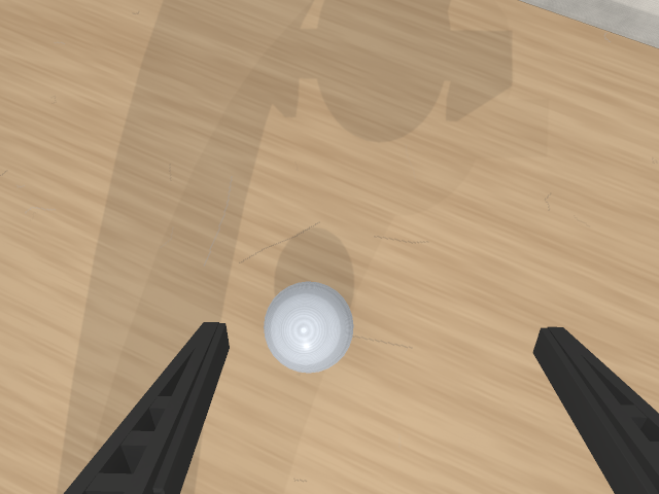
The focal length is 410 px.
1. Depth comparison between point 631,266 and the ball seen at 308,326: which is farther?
point 631,266
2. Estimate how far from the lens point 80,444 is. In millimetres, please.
194
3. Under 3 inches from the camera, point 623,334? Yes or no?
no
